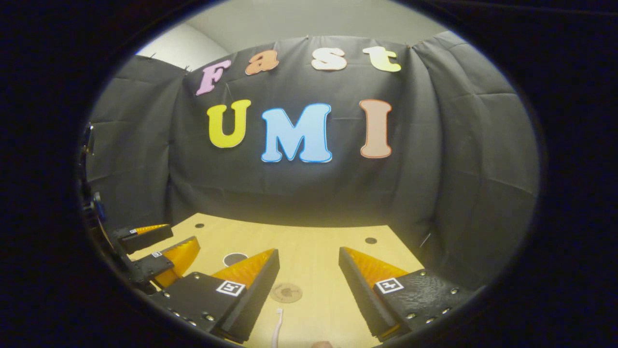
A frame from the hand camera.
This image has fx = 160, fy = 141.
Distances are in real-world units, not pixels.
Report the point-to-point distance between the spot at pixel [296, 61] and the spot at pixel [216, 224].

around 112.7 centimeters

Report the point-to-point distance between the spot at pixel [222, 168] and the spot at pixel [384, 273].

around 90.3 centimeters

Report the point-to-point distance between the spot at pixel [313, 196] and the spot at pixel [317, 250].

around 28.7 centimeters

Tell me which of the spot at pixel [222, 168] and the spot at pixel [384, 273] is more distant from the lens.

the spot at pixel [222, 168]

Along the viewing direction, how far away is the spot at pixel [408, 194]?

around 64.4 centimeters

